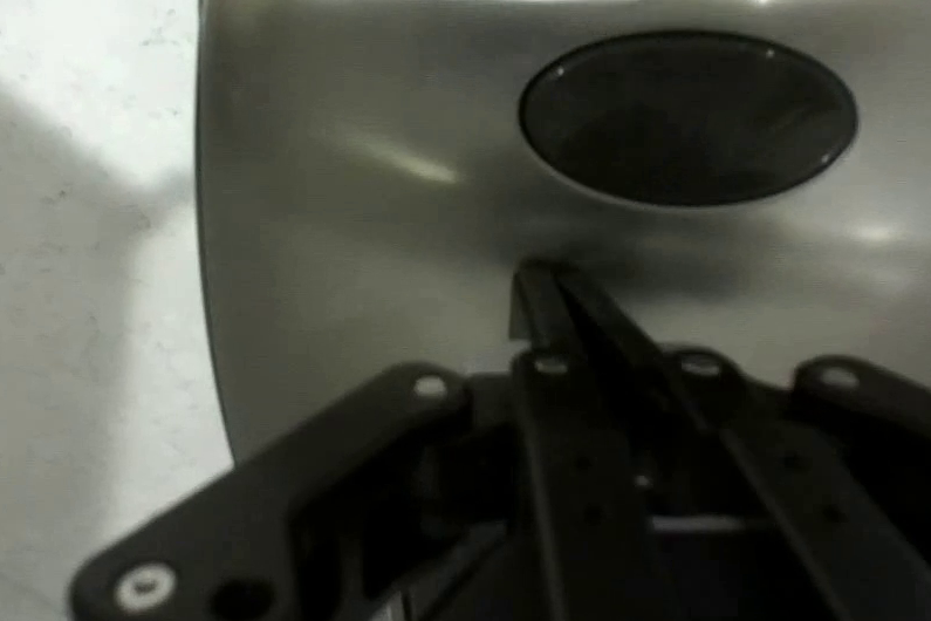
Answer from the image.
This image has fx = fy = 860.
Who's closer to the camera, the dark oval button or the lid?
dark oval button

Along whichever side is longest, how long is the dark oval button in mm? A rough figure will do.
62

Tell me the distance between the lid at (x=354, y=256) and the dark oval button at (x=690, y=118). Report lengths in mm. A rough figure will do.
77

